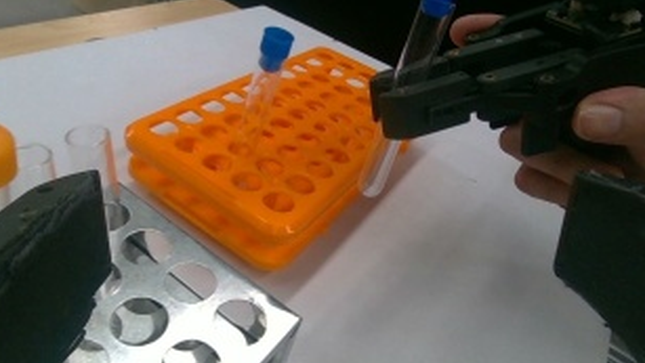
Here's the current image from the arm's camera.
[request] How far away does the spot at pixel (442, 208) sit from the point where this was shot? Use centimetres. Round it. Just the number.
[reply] 37
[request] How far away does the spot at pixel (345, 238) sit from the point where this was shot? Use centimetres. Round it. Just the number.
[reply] 31
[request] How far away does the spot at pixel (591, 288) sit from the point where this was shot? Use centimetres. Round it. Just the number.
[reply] 9
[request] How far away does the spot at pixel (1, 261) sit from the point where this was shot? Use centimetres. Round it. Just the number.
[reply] 6
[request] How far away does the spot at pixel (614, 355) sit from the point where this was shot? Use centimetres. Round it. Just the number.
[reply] 30
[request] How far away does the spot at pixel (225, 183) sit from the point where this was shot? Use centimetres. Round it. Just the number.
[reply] 25
